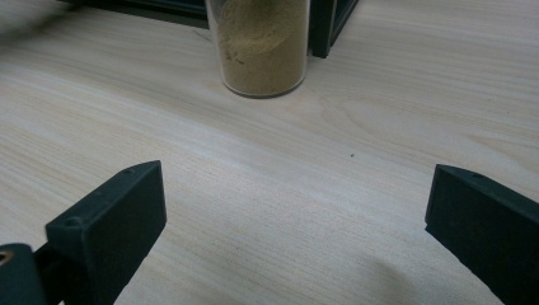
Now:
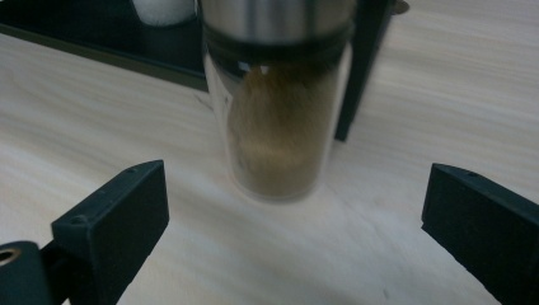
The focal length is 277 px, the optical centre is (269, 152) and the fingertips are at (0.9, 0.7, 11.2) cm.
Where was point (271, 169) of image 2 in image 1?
[254, 57]
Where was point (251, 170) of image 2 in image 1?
[237, 60]
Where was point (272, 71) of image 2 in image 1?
out of view
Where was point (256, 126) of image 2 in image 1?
[241, 25]
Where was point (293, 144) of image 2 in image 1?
[272, 33]
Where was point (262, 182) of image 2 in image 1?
[248, 74]
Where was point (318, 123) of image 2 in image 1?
[294, 15]
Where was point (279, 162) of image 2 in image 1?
[260, 48]
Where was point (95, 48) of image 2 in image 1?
out of view
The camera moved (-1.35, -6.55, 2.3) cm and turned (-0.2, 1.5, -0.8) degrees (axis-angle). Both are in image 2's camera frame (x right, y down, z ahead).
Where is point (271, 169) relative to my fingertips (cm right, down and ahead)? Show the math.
In image 1: (254, 57)
Lens distortion: small
Corrected for the turn = (254, 57) rotated by (0.2, -1.5, 0.8) degrees = (248, 56)
Parallax in y = 56 − 169 = -113 px
Pixels from centre = 56 − 152 = -96 px
Depth = (focal length × move down − pixels from centre × move ahead) / parallax = (277 × (-6.55) − (-96) × 2.3) / (-113) = (-1814.35 − (-220.8)) / (-113) = -1593.55 / (-113) = 14.1 cm
Right of the camera = (x − centre x) × depth / focal length = (271 − 269) × 14.1 / 277 = 0.1 cm
Down from the camera = (y − centre y) × depth / focal length = (169 − 152) × 14.1 / 277 = 0.9 cm
Offset = (right, down, depth) − fingertips = (0.1, 0.9, 14.1) − (0.9, 0.7, 11.2) = (-0.8, 0.2, 2.9) cm
Between the fingers? no
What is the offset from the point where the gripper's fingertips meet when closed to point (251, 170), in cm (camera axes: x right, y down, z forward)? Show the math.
In image 1: (237, 60)
Lens distortion: small
Corrected for the turn = (237, 60) rotated by (0.2, -1.5, 0.8) degrees = (231, 58)
Parallax in y = 58 − 170 = -112 px
Pixels from centre = 58 − 152 = -94 px
Depth = (focal length × move down − pixels from centre × move ahead) / parallax = (277 × (-6.55) − (-94) × 2.3) / (-112) = (-1814.35 − (-216.2)) / (-112) = -1598.15 / (-112) = 14.3 cm
Right of the camera = (x − centre x) × depth / focal length = (251 − 269) × 14.3 / 277 = -0.9 cm
Down from the camera = (y − centre y) × depth / focal length = (170 − 152) × 14.3 / 277 = 0.9 cm
Offset = (right, down, depth) − fingertips = (-0.9, 0.9, 14.3) − (0.9, 0.7, 11.2) = (-1.8, 0.2, 3.1) cm
Between the fingers? no
